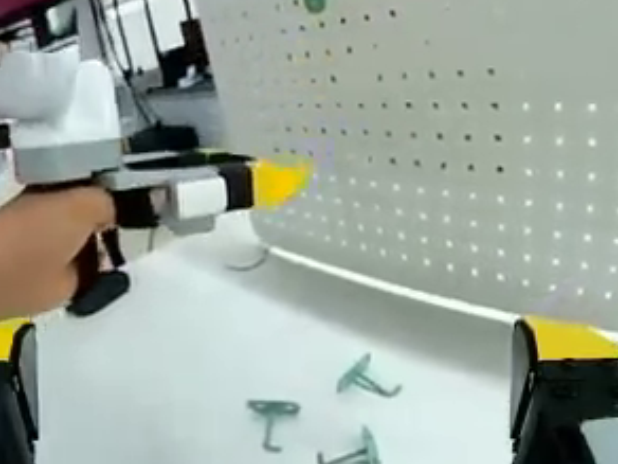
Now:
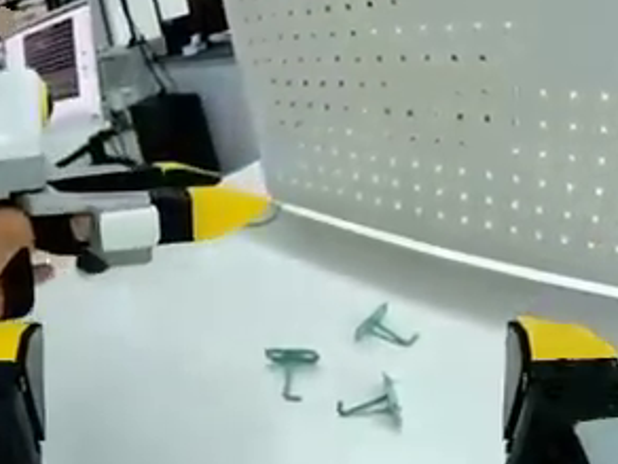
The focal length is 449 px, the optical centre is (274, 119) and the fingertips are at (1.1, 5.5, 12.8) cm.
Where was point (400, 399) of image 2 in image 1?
[379, 453]
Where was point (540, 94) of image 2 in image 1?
[525, 140]
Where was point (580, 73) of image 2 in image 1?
[567, 117]
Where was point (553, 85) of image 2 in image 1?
[538, 132]
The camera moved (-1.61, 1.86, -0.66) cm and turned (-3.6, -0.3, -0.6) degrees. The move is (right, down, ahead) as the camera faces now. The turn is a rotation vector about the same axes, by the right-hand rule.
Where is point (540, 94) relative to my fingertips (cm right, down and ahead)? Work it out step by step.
In image 1: (525, 140)
Lens distortion: too large to triangulate
Depth by eye: about 29.9 cm
Right of the camera: about 20.4 cm
Down from the camera: about -2.0 cm
From the fingertips = (right, down, depth) - fingertips = (20.4, -2.0, 29.9) - (1.1, 5.5, 12.8) = (19.3, -7.5, 17.1) cm
Would closing now pinch that exact spot? no
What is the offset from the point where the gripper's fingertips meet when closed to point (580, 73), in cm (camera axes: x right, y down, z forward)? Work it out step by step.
In image 1: (567, 117)
Lens distortion: too large to triangulate
Depth by eye: about 26.9 cm
Right of the camera: about 22.3 cm
Down from the camera: about -3.4 cm
From the fingertips = (right, down, depth) - fingertips = (22.3, -3.4, 26.9) - (1.1, 5.5, 12.8) = (21.2, -8.9, 14.1) cm
Would closing now pinch that exact spot? no
